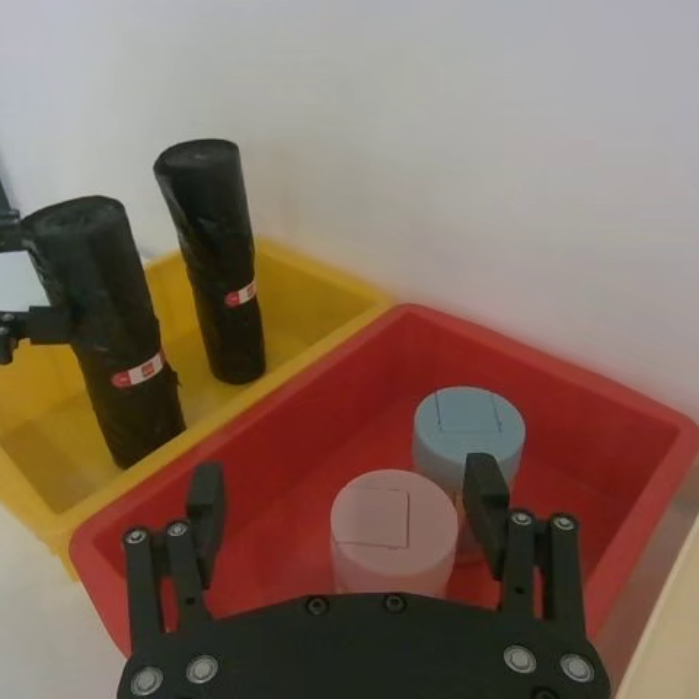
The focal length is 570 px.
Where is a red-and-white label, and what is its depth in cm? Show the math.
Pixel: (147, 370)
Edge pixels: (114, 385), (164, 361)
Apparent span = √((164 − 114)² + (385 − 361)²) = 55 px
Real span ≈ 2.9 cm
Distance from the camera = focal length × real span / apparent span = 570 × 2.9 / 55 = 30.1 cm
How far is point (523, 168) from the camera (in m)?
0.293
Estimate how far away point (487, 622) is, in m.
0.106
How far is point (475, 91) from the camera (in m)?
0.290
